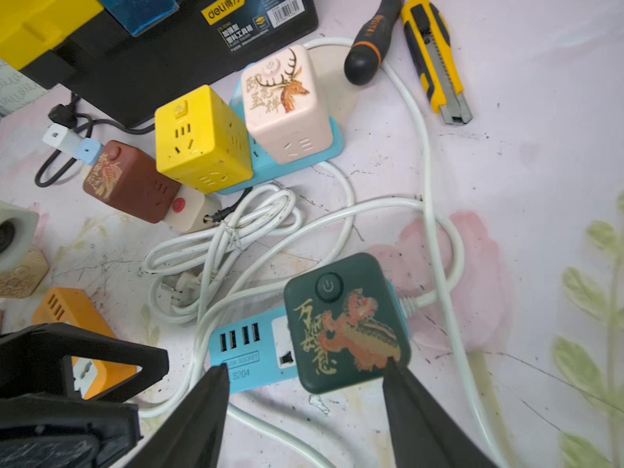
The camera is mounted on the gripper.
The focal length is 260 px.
I want to know how far point (391, 311) is from the camera. (in centimeters) No need to be exact.
13 centimeters

Estimate depth: point (178, 449). (in centimeters) No need to be exact.
6 centimeters

quick q: point (389, 156) under 20 centimeters from the cam? Yes or no?
No

